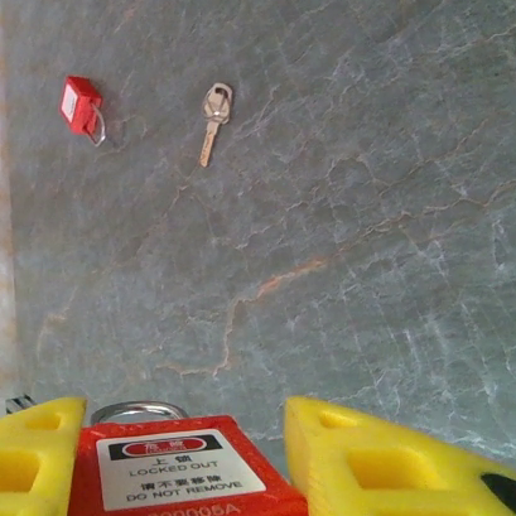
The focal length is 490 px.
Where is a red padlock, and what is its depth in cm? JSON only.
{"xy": [81, 100], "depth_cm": 43.9}
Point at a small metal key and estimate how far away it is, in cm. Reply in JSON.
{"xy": [218, 96], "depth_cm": 30.4}
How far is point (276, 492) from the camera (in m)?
0.079
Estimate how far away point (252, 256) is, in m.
0.287
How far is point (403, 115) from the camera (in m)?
0.206
